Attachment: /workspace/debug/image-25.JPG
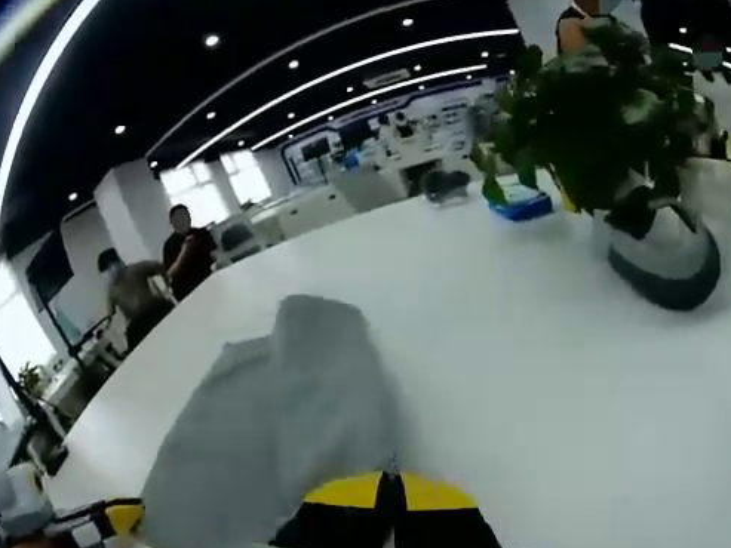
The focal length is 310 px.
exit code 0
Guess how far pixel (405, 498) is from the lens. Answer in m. Approx. 0.078 m
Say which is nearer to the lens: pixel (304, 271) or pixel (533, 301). Pixel (533, 301)
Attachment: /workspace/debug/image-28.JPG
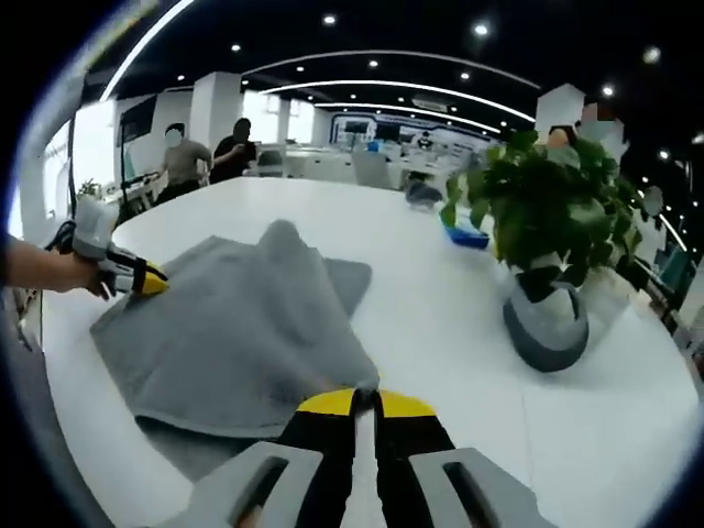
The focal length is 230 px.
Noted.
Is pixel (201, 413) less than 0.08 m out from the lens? No
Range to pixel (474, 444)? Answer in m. Approx. 0.143 m
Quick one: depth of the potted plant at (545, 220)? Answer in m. Approx. 0.221 m
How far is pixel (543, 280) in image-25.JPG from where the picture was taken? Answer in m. Approx. 0.321 m
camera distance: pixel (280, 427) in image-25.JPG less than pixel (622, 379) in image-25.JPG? No
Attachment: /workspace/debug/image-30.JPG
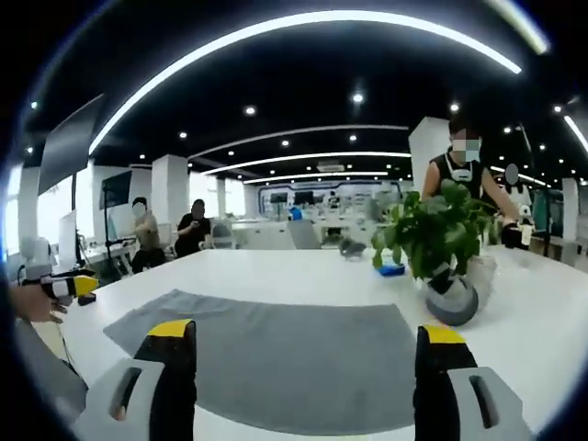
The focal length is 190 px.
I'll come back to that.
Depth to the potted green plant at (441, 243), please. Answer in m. Approx. 0.353 m
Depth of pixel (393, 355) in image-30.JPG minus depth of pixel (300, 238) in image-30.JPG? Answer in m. Approx. -1.619 m
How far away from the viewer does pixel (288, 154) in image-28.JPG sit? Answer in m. Approx. 2.411 m
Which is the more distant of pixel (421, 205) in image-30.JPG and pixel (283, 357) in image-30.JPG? Pixel (421, 205) in image-30.JPG
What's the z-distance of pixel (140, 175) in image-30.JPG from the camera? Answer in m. Approx. 3.176 m
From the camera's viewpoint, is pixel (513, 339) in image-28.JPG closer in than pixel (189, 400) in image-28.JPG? No
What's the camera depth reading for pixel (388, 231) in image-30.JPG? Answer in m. Approx. 0.550 m
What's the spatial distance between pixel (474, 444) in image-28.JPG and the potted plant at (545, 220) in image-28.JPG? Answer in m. Approx. 0.267 m
